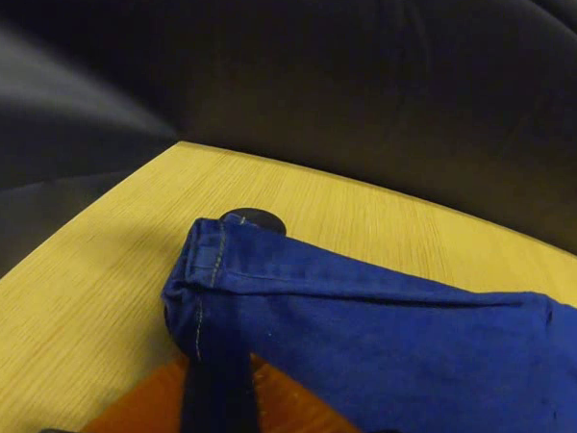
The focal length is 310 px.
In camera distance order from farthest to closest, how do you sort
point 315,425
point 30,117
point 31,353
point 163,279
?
point 30,117 → point 163,279 → point 31,353 → point 315,425

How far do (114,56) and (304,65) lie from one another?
195mm

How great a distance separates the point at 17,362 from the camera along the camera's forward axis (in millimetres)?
106

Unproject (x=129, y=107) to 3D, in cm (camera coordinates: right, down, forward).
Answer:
(-18.2, -15.2, 31.0)

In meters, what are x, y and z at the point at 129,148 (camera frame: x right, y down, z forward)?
(-0.200, -0.103, 0.349)

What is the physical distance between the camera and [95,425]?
2.35 inches

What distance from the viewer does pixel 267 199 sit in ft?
0.984

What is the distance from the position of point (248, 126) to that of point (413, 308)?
261mm

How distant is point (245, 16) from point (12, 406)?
0.351m

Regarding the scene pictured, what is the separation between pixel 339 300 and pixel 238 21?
257mm

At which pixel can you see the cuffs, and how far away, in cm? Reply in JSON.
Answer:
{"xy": [197, 293], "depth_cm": 17.2}

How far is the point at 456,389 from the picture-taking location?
5.59 inches

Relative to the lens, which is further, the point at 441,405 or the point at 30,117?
the point at 30,117

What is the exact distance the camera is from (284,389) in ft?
0.328

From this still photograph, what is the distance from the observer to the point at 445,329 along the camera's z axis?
184 mm

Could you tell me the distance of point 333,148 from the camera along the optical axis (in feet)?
1.080

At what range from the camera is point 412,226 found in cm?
30.8

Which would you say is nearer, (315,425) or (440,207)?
(315,425)
